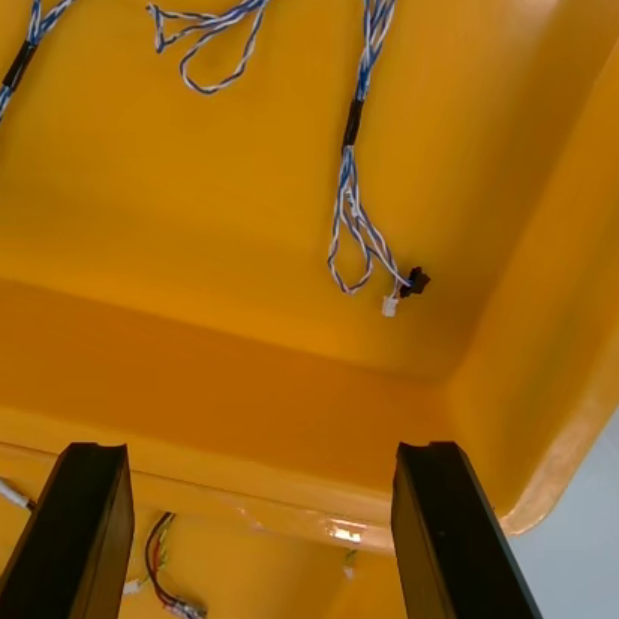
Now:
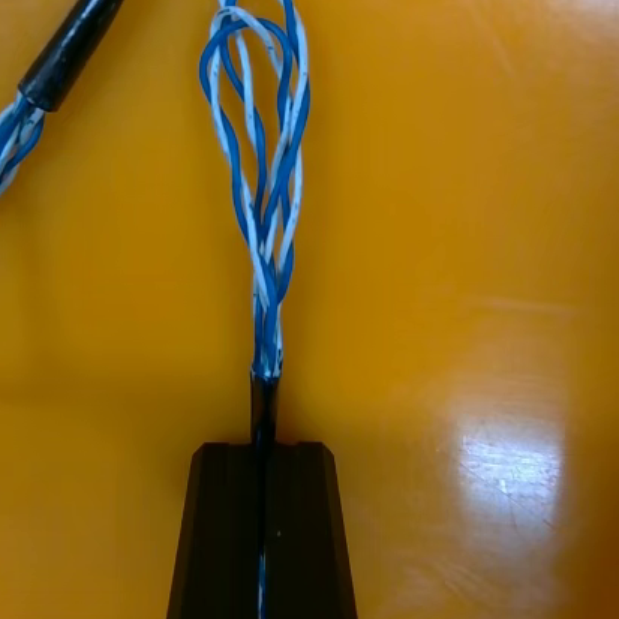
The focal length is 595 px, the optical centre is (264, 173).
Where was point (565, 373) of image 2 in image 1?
[472, 122]
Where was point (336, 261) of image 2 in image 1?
[392, 55]
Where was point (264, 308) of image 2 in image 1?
[365, 66]
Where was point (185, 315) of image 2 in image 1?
[326, 68]
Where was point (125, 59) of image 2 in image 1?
out of view
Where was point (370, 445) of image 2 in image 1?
[387, 143]
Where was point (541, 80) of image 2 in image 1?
out of view
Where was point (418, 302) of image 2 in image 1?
[420, 79]
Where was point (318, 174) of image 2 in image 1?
[393, 16]
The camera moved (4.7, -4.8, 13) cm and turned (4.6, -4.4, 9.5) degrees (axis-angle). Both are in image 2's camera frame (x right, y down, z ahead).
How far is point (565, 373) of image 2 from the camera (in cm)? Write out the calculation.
Match in image 1: (472, 122)
Lens distortion: small
Without the rotation = (472, 122) rotated by (-4.6, 4.4, -9.5) degrees = (515, 131)
Shift in y = 131 - 373 = -242 px
Pixels from centre = 131 - 173 = -42 px
Depth = (focal length * move down - pixels from centre * move ahead) / shift = (595 * (-4.8) - (-42) * 13) / (-242) = (-2856 - (-546)) / (-242) = -2310 / (-242) = 9.5 cm
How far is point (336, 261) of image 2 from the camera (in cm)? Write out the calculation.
Match in image 1: (392, 55)
Lens distortion: small
Without the rotation = (392, 55) rotated by (-4.6, 4.4, -9.5) degrees = (421, 79)
Shift in y = 79 - 261 = -182 px
Pixels from centre = 79 - 173 = -94 px
Depth = (focal length * move down - pixels from centre * move ahead) / shift = (595 * (-4.8) - (-94) * 13) / (-182) = (-2856 - (-1222)) / (-182) = -1634 / (-182) = 9.0 cm
